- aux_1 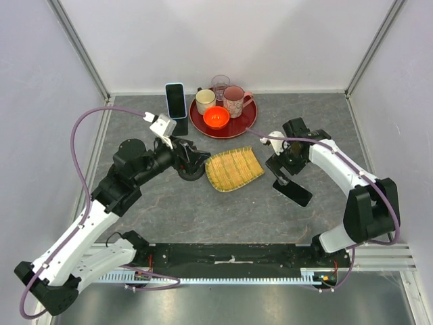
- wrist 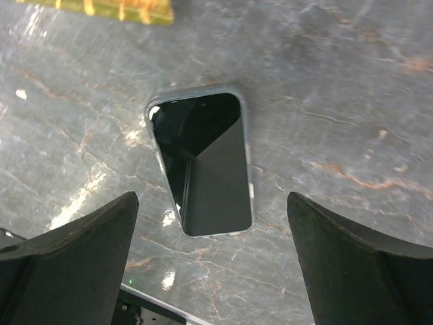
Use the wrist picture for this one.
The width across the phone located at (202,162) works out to 75 mm.
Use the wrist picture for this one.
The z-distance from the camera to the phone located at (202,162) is 222 mm.
